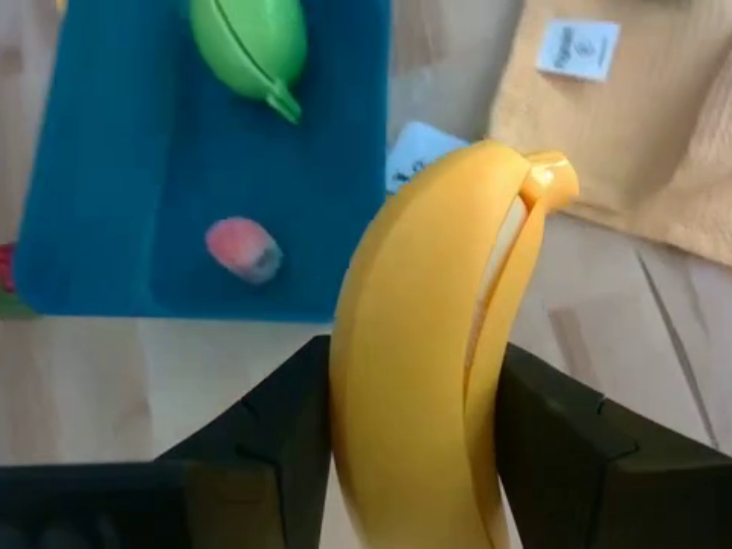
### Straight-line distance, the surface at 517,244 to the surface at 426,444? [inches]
1.5 inches.

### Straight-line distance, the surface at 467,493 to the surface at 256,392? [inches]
1.5 inches.

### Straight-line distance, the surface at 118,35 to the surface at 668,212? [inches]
9.6 inches.

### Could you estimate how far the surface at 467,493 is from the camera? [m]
0.082 metres.

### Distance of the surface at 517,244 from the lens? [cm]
8.9 centimetres.

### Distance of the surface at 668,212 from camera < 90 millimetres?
Nope.

